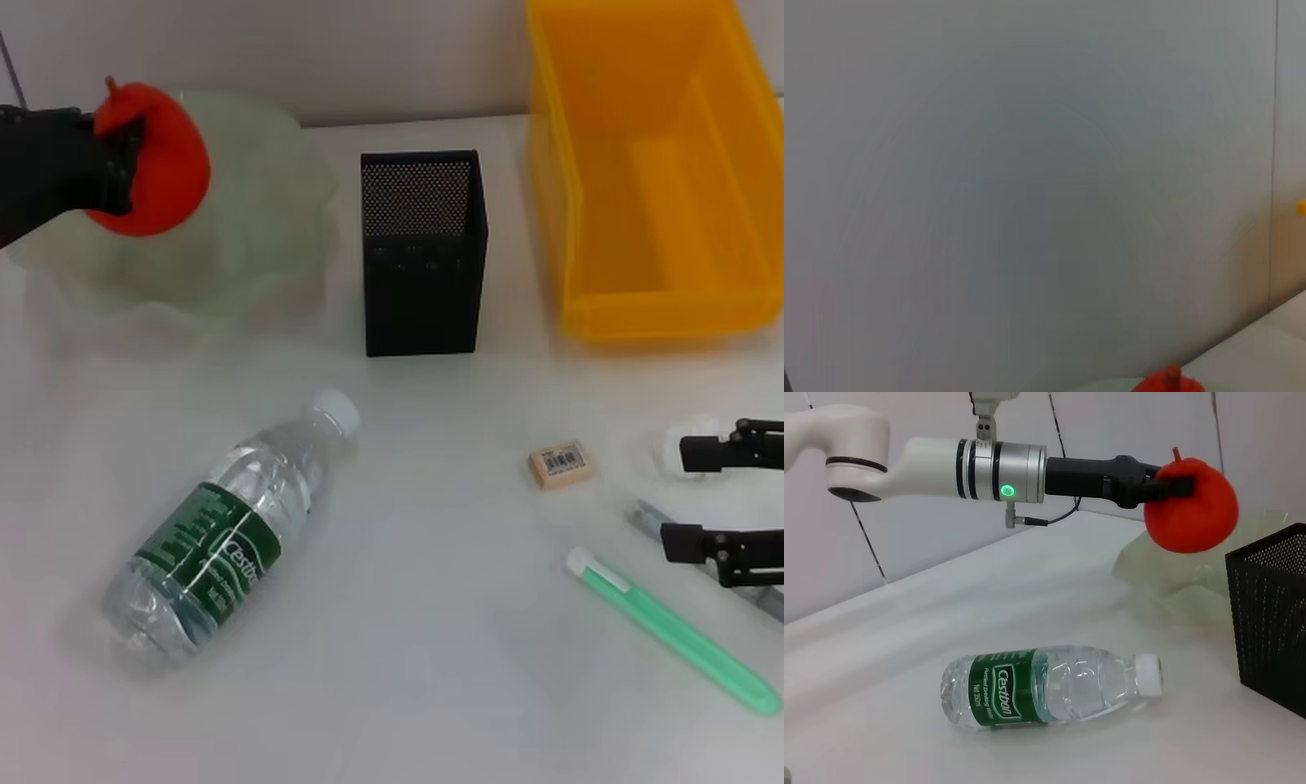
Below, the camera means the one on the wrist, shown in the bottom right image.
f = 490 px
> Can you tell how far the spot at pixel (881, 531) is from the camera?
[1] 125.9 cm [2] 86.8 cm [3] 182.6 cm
2
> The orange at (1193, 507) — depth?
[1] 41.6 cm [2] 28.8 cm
1
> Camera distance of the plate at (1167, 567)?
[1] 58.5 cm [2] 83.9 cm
1
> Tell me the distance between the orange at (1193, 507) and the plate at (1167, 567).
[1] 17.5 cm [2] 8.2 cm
1
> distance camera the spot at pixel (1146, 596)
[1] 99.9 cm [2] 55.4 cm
2
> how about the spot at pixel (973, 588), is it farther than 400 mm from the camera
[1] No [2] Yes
2
